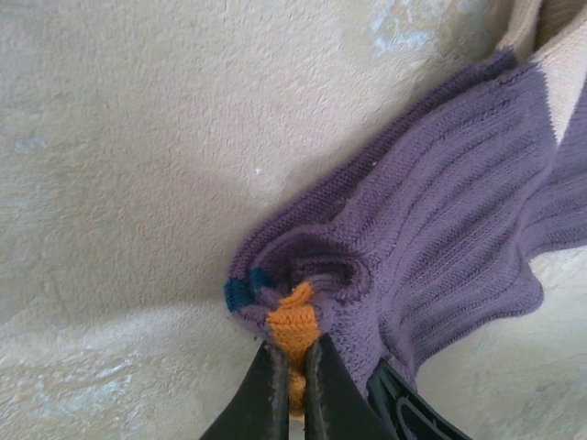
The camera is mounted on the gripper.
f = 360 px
Compare the depth of point 534,412 and the mottled beige tabletop @ 138,137. Which is farther?
a) the mottled beige tabletop @ 138,137
b) point 534,412
Answer: b) point 534,412
I want to know how far point 573,271 is from the camera.
a) 32.8 cm
b) 16.9 cm
Answer: b) 16.9 cm
Depth to point 38,16, please.
a) 6.7 cm
b) 3.9 cm
Answer: a) 6.7 cm
Which lies at a shorter distance from the camera: point 337,181 or point 183,74?
a) point 337,181
b) point 183,74
Answer: b) point 183,74
